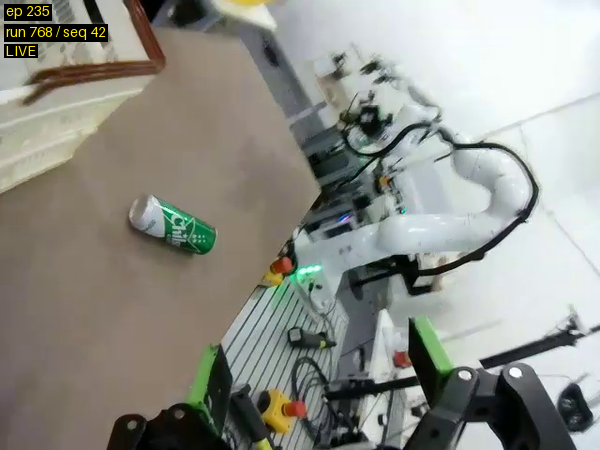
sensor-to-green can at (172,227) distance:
0.45 meters
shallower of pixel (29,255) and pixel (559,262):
Pixel (29,255)
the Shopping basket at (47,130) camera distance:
0.22 meters
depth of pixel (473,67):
3.44 meters
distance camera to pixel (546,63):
3.05 meters
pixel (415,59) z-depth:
3.61 meters
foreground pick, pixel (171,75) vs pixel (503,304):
Pixel (171,75)
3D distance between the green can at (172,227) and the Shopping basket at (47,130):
0.25 meters
